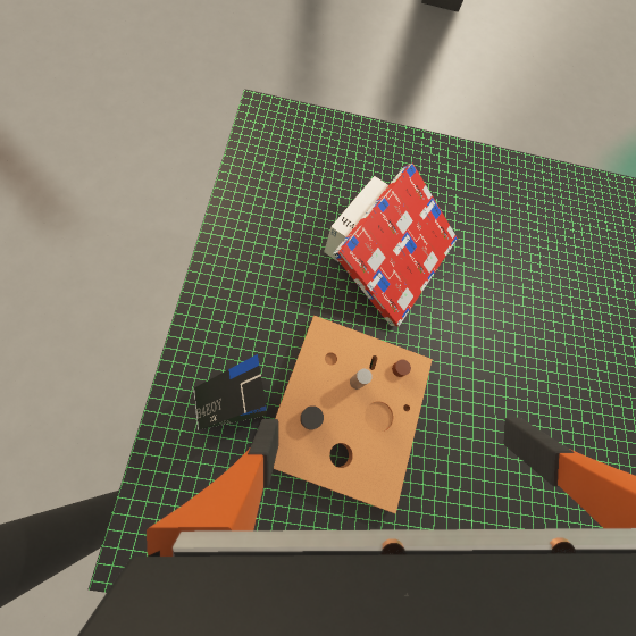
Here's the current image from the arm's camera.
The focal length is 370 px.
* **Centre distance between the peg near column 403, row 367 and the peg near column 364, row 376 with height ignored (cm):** 5.5
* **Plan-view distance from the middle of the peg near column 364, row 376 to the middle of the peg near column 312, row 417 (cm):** 6.7
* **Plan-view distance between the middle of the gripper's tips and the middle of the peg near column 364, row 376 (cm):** 7.8
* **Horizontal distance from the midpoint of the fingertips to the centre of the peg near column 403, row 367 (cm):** 12.6
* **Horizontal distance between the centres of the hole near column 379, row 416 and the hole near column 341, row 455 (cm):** 6.0
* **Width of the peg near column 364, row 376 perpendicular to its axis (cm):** 1.6
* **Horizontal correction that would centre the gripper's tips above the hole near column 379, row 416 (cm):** 7.4
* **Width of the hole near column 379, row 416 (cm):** 3.3
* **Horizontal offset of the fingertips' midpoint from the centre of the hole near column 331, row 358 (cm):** 9.2
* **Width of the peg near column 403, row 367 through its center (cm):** 1.8
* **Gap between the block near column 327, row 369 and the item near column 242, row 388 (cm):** 1.0
